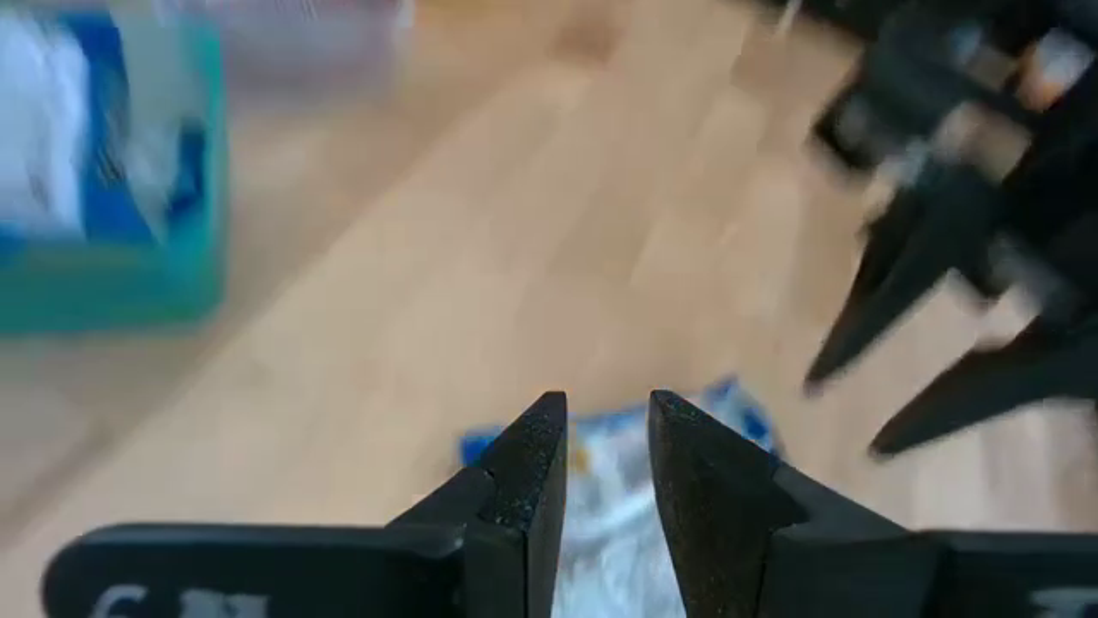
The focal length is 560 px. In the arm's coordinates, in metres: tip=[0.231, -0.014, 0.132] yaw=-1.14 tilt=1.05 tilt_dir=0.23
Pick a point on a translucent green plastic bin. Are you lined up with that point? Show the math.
Translucent green plastic bin: at (74, 285)
Going straight down, the gripper lands at: (464, 574)
Offset right in the image ≈ -0.158 m
Offset up in the image ≈ 0.079 m
Image right, in the arm's axes = (cos(yaw), sin(yaw)) = (cos(-1.14), sin(-1.14)) = (0.418, -0.909)
Image up, in the arm's axes = (-sin(yaw), cos(yaw)) = (0.909, 0.418)
Move = offset right · image right + offset up · image up = -0.158 · (0.418, -0.909) + 0.079 · (0.909, 0.418) = (0.006, 0.177) m
Target = tip + move = (0.231, -0.014) + (0.006, 0.177) = (0.237, 0.163) m
Length of the move = √(0.006² + 0.177²) = 0.177 m
Lined up (within 0.02 m)? 0.177 ≥ 0.02, so no
